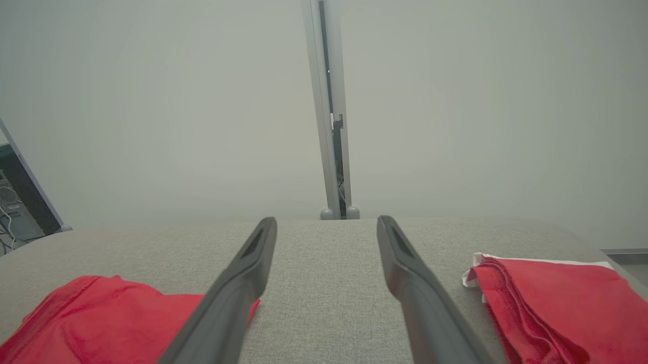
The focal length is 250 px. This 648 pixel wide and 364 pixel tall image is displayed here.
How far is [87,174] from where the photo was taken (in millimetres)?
791

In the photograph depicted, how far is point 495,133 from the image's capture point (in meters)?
0.607

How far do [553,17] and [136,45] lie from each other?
38.67 inches

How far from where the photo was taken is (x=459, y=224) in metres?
0.357

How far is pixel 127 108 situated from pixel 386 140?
2.398ft

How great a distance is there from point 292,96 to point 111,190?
67.8cm

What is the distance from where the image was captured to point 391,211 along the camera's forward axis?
719mm

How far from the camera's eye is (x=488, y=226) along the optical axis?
13.47 inches

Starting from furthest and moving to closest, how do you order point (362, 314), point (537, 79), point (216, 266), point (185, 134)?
point (185, 134), point (537, 79), point (216, 266), point (362, 314)

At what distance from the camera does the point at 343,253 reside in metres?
0.335

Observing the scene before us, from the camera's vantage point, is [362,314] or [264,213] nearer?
[362,314]

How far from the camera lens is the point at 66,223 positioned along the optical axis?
88.2cm

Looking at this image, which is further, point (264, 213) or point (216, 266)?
point (264, 213)

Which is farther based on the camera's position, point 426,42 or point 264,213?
point 264,213

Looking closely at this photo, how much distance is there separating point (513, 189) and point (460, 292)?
1.840ft

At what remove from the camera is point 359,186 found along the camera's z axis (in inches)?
27.85

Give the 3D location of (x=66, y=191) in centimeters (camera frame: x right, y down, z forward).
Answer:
(-88.4, -3.1, 82.8)

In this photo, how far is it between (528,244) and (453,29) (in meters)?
0.494

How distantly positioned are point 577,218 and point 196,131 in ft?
3.577

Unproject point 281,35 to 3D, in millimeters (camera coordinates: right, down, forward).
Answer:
(-100, -395, 591)

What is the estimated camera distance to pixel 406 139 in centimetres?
64.2

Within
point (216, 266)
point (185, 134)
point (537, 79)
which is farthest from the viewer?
point (185, 134)

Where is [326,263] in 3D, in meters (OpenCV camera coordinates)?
(0.004, 0.080, 0.320)
